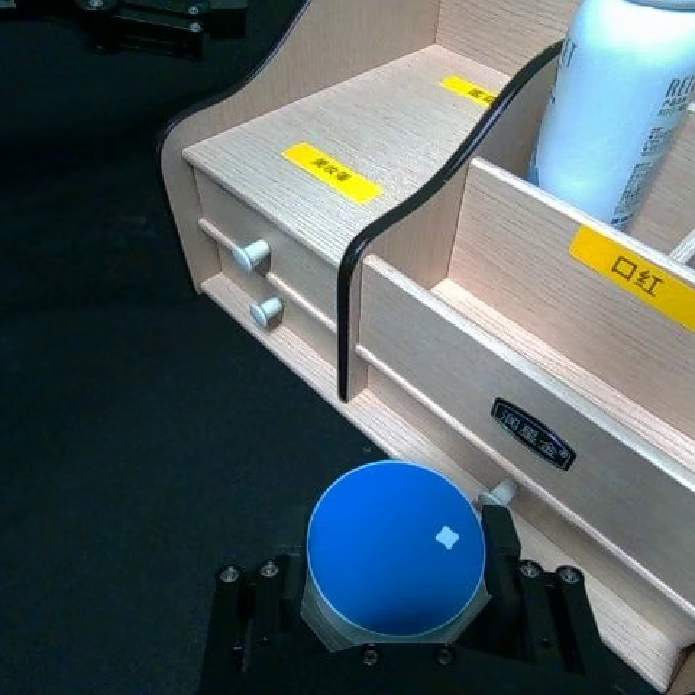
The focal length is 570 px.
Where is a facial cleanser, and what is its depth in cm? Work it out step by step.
Location: (626, 102)
Edge pixels: (559, 60), (681, 121)
Apparent size = √((681 − 559)² + (121 − 60)²) = 136 px
Real size ≈ 4.3 cm
Depth = focal length × real size ÷ apparent size = 570 × 4.3 ÷ 136 = 18.0 cm
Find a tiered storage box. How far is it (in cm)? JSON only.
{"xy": [387, 131], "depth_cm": 26.5}
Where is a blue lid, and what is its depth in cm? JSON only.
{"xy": [396, 542], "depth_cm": 16.9}
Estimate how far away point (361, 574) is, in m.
0.165
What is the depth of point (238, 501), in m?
0.233
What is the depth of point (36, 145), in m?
0.393
